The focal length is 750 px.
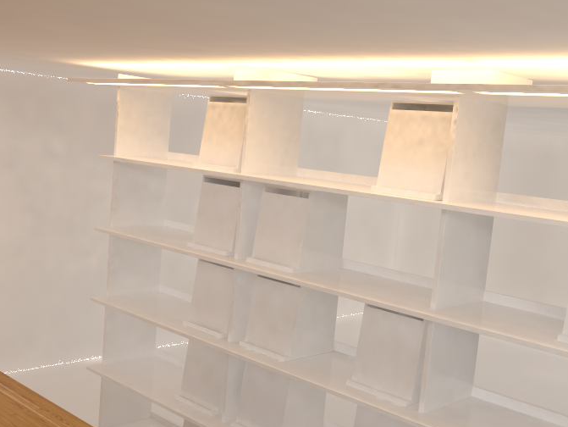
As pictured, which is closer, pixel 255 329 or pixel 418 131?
pixel 418 131

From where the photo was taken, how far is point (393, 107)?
245 centimetres

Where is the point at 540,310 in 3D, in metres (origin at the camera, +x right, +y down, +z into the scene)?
(0.81, 0.30, 2.34)

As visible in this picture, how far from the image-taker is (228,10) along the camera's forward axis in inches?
62.1

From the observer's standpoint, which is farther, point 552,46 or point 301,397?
point 301,397

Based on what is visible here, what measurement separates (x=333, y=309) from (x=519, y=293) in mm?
4067

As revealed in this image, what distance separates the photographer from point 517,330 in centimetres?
208

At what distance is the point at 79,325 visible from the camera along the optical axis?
16.2ft

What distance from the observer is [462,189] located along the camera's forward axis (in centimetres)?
229

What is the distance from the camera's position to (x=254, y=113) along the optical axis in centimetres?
285

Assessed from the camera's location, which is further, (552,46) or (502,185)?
(502,185)

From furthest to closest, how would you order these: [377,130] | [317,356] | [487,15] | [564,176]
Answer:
[377,130]
[564,176]
[317,356]
[487,15]

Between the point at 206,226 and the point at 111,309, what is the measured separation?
795mm

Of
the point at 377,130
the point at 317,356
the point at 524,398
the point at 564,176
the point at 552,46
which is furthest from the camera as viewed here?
the point at 377,130

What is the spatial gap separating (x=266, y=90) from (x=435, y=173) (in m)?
0.77

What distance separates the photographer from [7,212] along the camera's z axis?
177 inches

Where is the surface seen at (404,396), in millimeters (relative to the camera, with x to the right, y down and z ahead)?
(385, 587, 2379)

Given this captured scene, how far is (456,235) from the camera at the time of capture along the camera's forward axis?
2.30m

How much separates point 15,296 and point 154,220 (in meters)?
1.46

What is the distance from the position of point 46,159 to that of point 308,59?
2743 mm

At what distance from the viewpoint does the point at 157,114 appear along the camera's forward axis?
3.59 m

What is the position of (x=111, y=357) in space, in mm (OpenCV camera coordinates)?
(-825, 690, 3578)

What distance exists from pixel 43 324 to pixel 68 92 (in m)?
1.46
